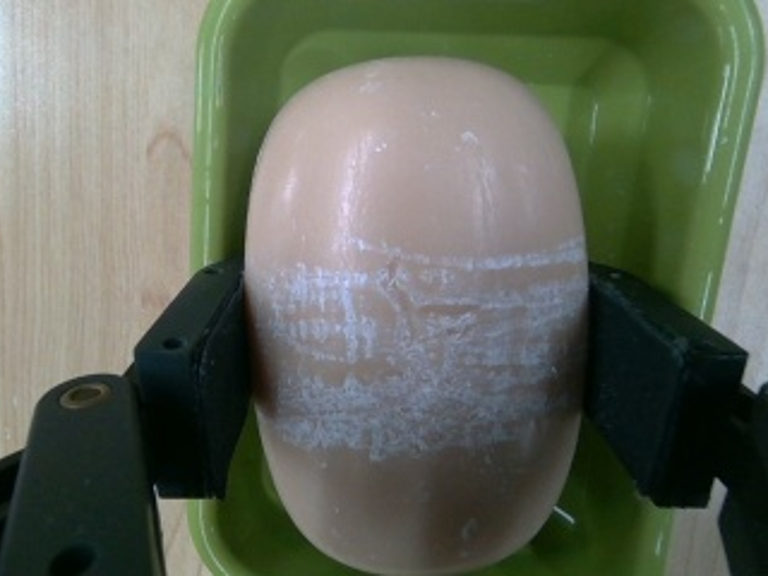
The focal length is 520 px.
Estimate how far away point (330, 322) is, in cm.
6.9
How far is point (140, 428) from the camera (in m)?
0.06
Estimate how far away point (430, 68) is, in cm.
7.2
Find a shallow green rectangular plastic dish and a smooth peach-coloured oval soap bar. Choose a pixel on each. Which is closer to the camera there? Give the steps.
Shallow green rectangular plastic dish: at (642, 68), depth ~ 9.2 cm
Smooth peach-coloured oval soap bar: at (416, 258), depth ~ 6.6 cm
Compare the depths: 6.6 < 9.2
Closer to the camera: smooth peach-coloured oval soap bar
